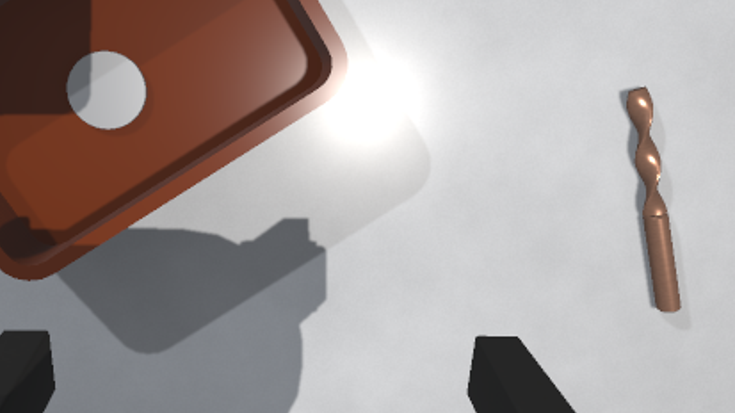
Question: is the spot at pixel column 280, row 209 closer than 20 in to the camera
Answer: yep

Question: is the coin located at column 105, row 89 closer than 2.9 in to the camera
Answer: nope

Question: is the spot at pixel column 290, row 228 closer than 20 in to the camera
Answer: yep

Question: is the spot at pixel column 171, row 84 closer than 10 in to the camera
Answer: yep

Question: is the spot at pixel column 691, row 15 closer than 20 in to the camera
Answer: yep

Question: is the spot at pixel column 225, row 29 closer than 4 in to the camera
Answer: nope

